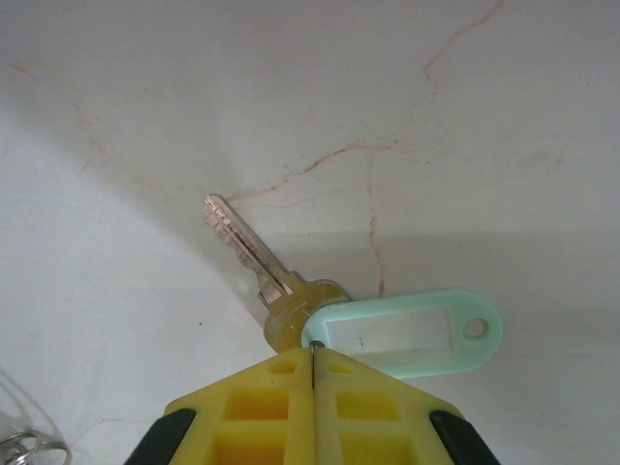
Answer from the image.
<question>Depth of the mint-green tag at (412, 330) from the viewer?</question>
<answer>Approx. 0.095 m</answer>
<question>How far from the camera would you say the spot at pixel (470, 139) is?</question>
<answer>Approx. 0.082 m</answer>
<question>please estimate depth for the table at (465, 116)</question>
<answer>Approx. 0.081 m</answer>
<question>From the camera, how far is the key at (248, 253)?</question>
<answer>Approx. 0.098 m</answer>
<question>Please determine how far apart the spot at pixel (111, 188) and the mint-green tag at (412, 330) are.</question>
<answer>Approx. 0.086 m</answer>
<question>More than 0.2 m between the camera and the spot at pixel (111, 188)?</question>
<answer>No</answer>
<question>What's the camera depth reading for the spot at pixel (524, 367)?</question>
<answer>Approx. 0.094 m</answer>
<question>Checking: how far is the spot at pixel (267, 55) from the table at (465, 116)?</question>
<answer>Approx. 0.045 m</answer>
